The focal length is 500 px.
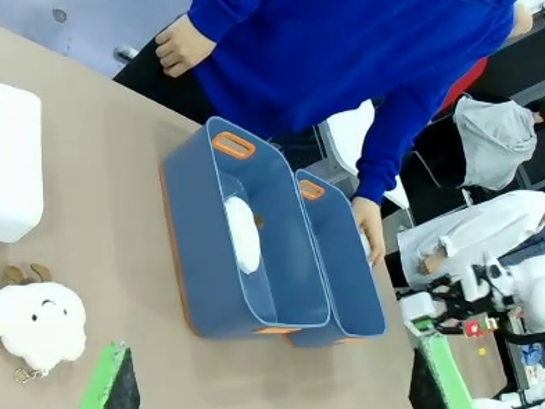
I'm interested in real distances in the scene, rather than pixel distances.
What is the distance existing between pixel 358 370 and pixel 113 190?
556 millimetres

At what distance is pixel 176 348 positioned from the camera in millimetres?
549

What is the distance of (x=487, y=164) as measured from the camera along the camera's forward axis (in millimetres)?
3373

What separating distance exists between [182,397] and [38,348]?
19.8 centimetres

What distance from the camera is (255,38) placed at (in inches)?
31.95

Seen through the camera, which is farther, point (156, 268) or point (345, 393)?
point (345, 393)

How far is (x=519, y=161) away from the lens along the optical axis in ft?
10.996

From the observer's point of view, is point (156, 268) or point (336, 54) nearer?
point (156, 268)

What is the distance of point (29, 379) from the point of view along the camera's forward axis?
15.15 inches

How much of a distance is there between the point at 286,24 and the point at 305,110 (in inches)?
6.99

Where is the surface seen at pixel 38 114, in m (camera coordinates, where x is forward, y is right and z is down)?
(0.434, -0.221, -0.087)

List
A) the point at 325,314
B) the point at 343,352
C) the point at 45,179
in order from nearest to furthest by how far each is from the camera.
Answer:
the point at 45,179 → the point at 325,314 → the point at 343,352

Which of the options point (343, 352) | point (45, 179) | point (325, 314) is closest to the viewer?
point (45, 179)

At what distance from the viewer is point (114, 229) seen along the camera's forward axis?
0.555 metres

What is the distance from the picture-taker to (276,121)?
0.933 m

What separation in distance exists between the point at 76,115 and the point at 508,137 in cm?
333.9

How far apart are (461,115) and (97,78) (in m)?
3.190

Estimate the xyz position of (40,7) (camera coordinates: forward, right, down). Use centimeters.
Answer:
(160.7, -84.5, -72.9)

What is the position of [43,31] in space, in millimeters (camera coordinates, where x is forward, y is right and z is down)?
(1586, -811, -624)

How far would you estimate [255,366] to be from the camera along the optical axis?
0.647 m

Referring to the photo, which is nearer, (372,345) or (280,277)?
(280,277)

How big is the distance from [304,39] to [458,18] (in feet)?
0.845

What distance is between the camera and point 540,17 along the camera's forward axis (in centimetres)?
481.9
